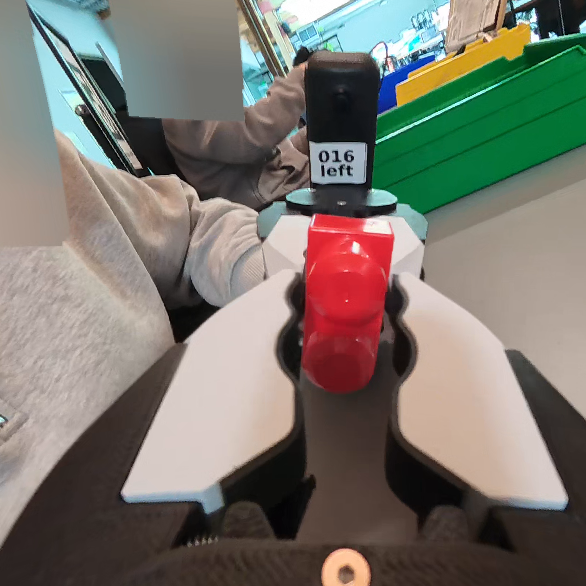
Q: Judging from the image, how far is the brick @ [342, 315] from the green bin @ [493, 126]? Use millimeters. Format: JSON
A: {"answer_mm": 387}
Q: how far away is the brick @ [342, 315] from the camera in this shot
Use millimeters. Format: JSON
A: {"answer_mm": 133}
Q: Estimate the distance from the camera to the green bin @ [493, 126]. Use millimeters. Format: JSON
A: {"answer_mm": 407}
Q: How far do you reckon the spot at [363, 446] is from the spot at [83, 51]? Use millimeters. Format: JSON
A: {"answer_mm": 6134}
